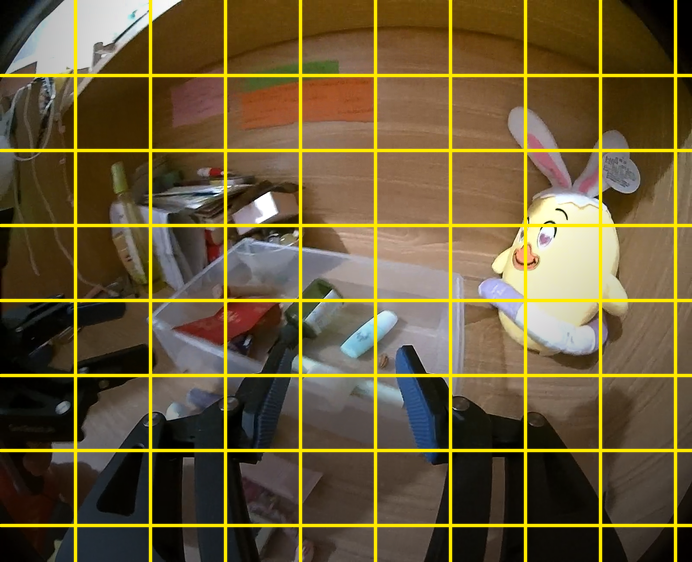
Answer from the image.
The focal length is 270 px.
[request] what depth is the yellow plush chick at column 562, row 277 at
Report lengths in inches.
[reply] 7.0 in
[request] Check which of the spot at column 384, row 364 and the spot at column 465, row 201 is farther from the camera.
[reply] the spot at column 465, row 201
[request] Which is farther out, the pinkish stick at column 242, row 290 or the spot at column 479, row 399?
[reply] the pinkish stick at column 242, row 290
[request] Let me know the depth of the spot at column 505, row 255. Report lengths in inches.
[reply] 12.2 in
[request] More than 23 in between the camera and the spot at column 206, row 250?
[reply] nope
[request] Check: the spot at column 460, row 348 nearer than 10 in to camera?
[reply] yep
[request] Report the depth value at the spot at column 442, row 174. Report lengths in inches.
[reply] 11.9 in
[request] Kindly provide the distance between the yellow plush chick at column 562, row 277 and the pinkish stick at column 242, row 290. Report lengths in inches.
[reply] 13.2 in
